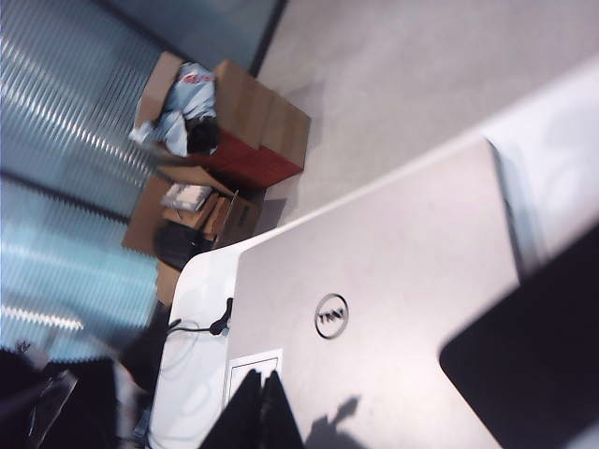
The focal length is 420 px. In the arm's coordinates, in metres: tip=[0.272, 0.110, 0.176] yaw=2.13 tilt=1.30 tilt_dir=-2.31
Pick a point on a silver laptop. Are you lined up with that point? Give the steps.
Silver laptop: at (362, 289)
Going straight down, the gripper lands: below the image
Gap right in the image: about -0.118 m
Gap up in the image: about 0.141 m
Image right, in the arm's axes = (cos(yaw), sin(yaw)) = (cos(2.13), sin(2.13)) = (-0.531, 0.848)
Image up, in the arm's axes = (-sin(yaw), cos(yaw)) = (-0.848, -0.531)
Move = gap right * image right + gap up * image up = -0.118 * (-0.531, 0.848) + 0.141 * (-0.848, -0.531) = (-0.057, -0.175) m
Goal = tip + move = (0.272, 0.110) + (-0.057, -0.175) = (0.215, -0.065) m
Length of the move = sqrt((-0.057)^2 + (-0.175)^2) = 0.184 m
Lined up (within 0.02 m)? 0.184 >= 0.02, so no
